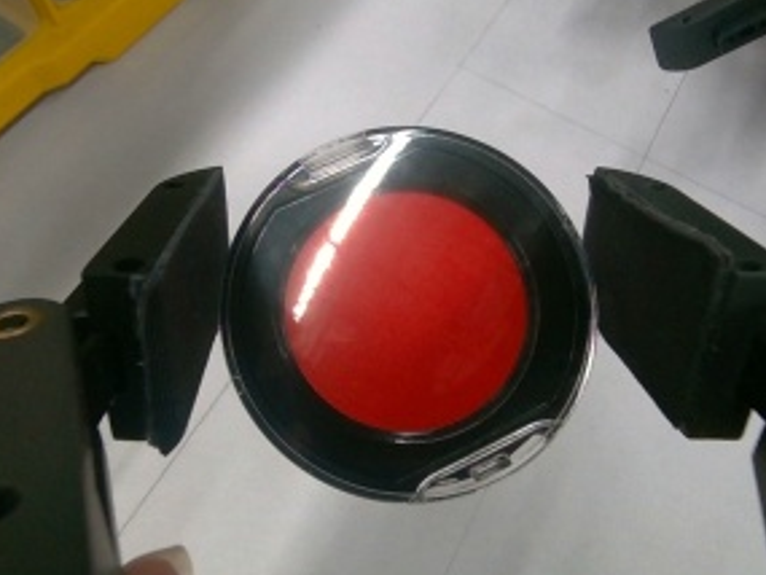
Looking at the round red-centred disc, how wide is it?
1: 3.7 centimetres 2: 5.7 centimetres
1
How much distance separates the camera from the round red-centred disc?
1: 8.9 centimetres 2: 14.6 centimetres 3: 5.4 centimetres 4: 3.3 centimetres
1
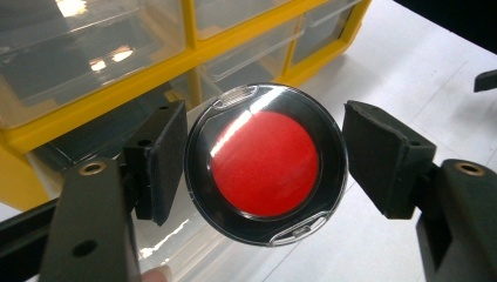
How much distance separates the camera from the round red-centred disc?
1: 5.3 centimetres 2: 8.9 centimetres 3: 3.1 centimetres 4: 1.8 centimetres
2
